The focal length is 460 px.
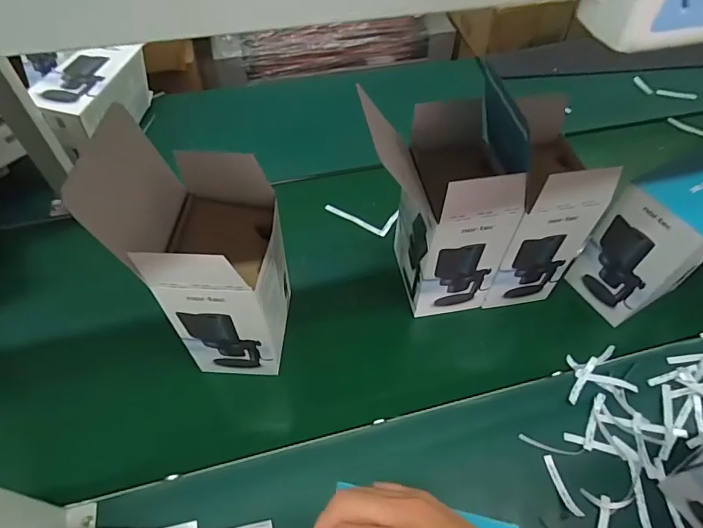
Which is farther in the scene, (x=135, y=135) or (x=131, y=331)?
(x=131, y=331)

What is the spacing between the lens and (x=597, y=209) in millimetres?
585

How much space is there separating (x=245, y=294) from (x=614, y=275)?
56.2 cm

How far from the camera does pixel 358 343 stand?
2.706ft

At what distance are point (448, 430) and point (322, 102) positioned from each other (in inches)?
33.03

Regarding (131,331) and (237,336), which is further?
(131,331)

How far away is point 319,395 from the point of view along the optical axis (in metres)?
0.799

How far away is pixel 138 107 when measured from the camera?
3.178 feet

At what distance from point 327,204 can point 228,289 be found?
42.6 centimetres

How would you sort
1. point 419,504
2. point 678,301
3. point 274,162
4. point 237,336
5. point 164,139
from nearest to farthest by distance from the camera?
point 419,504
point 237,336
point 678,301
point 164,139
point 274,162

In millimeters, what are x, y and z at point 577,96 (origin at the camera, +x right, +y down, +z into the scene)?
(615, -455, 1228)

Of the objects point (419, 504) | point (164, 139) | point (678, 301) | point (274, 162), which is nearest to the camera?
point (419, 504)

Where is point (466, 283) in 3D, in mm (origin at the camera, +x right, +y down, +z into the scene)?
(174, 30, 689)

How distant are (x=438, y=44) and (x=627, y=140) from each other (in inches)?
27.22

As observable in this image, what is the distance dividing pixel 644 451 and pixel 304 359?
528 mm

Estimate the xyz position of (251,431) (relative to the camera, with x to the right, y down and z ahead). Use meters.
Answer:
(-0.163, 0.275, 0.749)

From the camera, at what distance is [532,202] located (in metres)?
0.551

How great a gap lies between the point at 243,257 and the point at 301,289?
30.3 cm

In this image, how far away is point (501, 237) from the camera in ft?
1.969

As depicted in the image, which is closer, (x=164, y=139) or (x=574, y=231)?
(x=574, y=231)

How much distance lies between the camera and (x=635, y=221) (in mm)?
625

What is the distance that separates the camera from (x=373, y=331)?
829mm

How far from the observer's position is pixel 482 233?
59.0 cm
